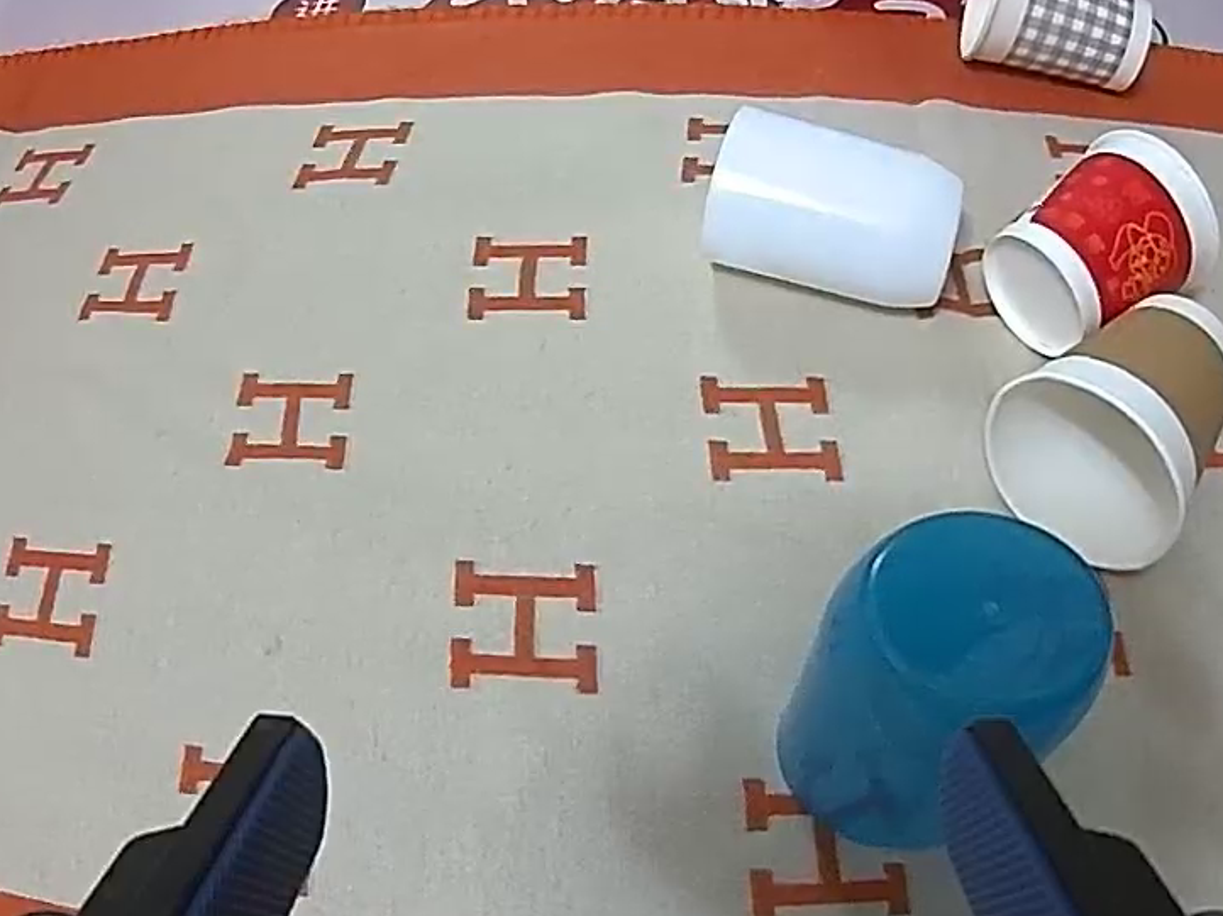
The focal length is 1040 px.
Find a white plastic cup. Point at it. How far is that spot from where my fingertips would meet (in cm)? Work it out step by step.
Where the fingertips would meet: pixel (637, 721), depth ~ 13.1 cm
White plastic cup: pixel (832, 209), depth ~ 37.9 cm
Ahead = object depth - fingertip depth = 37.9 - 13.1 = 24.8 cm
Right of the fingertips ~ 7.2 cm
Down from the fingertips ~ -12.5 cm
Straight-line distance = sqrt(ahead**2 + right**2 + down**2) = sqrt(24.8**2 + 7.2**2 + (-12.5)**2) = 28.7 cm
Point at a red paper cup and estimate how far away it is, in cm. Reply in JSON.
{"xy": [1108, 239], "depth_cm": 35.9}
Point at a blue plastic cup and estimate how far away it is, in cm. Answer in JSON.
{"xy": [930, 688], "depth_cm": 21.7}
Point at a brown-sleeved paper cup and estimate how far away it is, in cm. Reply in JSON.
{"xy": [1117, 434], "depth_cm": 31.4}
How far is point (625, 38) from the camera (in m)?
0.519
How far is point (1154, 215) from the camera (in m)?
0.362
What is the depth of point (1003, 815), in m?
0.101
